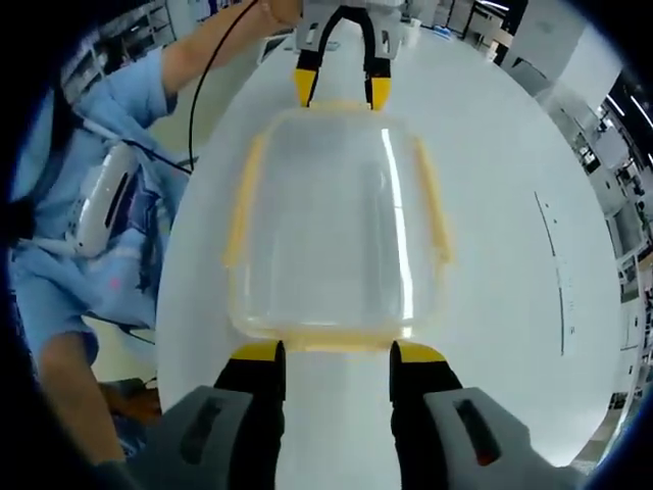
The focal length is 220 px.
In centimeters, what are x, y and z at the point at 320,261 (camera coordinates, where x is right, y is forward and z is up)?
(-1.6, 19.5, -1.2)

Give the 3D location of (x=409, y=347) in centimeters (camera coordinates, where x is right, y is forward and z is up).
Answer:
(3.4, 9.0, -4.7)

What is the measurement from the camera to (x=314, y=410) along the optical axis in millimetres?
155

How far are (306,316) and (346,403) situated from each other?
0.091 meters

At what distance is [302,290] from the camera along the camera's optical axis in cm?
18.3

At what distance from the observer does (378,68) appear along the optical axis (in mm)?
157

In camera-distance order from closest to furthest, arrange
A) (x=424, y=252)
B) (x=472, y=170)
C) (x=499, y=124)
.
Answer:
(x=424, y=252), (x=472, y=170), (x=499, y=124)

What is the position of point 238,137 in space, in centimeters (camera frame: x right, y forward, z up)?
(-14.6, 26.2, 16.2)

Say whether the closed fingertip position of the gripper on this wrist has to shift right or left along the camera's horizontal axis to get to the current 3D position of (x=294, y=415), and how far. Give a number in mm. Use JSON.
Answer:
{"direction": "left", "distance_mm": 52}

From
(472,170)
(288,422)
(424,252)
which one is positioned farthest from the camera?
(472,170)

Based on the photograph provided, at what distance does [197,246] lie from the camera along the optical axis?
20.3 centimetres

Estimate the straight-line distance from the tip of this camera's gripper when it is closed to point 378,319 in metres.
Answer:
0.061

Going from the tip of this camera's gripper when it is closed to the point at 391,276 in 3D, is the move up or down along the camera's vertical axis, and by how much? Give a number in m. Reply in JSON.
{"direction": "up", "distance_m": 0.029}

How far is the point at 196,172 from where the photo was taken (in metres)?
0.239

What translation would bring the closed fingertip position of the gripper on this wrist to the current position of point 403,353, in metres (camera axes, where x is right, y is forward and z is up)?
(0.018, -0.042, 0.008)

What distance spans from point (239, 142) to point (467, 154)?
0.344 m

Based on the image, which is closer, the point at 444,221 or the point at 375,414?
the point at 375,414

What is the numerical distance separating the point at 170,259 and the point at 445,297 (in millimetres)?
305

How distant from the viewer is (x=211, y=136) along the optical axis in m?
0.265

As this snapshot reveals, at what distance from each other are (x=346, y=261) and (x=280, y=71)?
1.474 ft

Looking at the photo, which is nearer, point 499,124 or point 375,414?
point 375,414

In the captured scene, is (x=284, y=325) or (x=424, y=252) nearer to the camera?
(x=284, y=325)

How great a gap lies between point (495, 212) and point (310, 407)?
31.9 centimetres

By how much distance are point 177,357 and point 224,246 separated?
0.137 m

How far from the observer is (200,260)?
19.7 cm

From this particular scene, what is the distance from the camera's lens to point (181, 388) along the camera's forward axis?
147mm

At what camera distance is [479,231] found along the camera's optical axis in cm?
22.4
